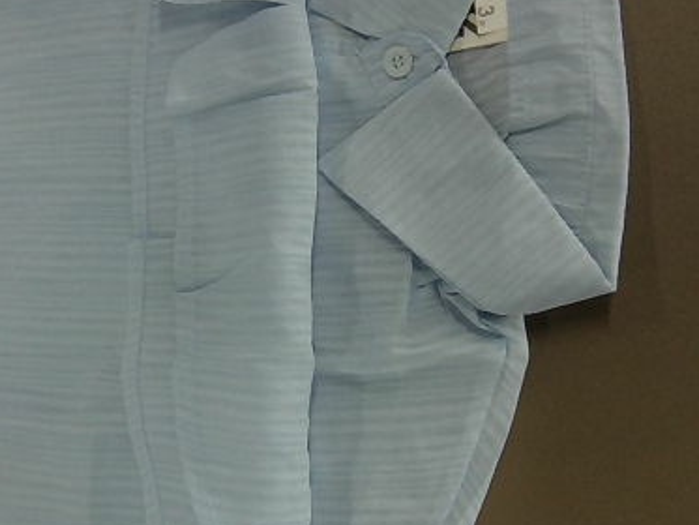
please estimate depth for the surface at (177, 329)
I need it in mm. No need to be exact. -> 362 millimeters
Need depth of the surface at (32, 224) from the camera. I need it in mm. No need to be exact. -> 387 millimeters
What's the length of the vector from the surface at (596, 60) to the surface at (32, 224)? I need it in mm. No need to be exact. -> 249 millimeters
distance from camera to the surface at (160, 233)? I need it in mm. No need to be exact. -> 370 millimeters
Give me the range from the camera to the surface at (150, 334). I need it in mm. No need to be exact. -> 366 millimeters
What is the distance between the surface at (150, 334) and the surface at (177, 329), measured point to point? I need it in mm. No need to be exact. -> 13 millimeters
how about the surface at (261, 203), is it farther than 200 millimeters from the camera
Reply YES or NO. -> YES
